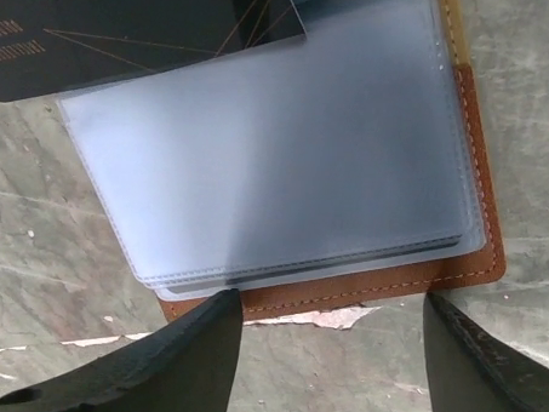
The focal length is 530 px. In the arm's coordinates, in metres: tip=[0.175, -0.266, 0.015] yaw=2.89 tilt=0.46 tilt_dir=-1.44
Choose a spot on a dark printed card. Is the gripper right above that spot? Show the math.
Dark printed card: pixel (45, 21)
Spot straight below the gripper: (333, 297)
Gap right in the image ≈ -0.054 m
Gap up in the image ≈ 0.075 m
Image right, in the arm's axes = (cos(yaw), sin(yaw)) = (cos(2.89), sin(2.89)) = (-0.969, 0.249)
Image up, in the arm's axes = (-sin(yaw), cos(yaw)) = (-0.249, -0.969)
Move = gap right * image right + gap up * image up = -0.054 * (-0.969, 0.249) + 0.075 * (-0.249, -0.969) = (0.034, -0.086) m
Goal = tip + move = (0.175, -0.266) + (0.034, -0.086) = (0.209, -0.352) m
Distance to move = sqrt(0.034^2 + (-0.086)^2) = 0.092 m
Lined up (within 0.02 m)? 0.092 >= 0.02, so no
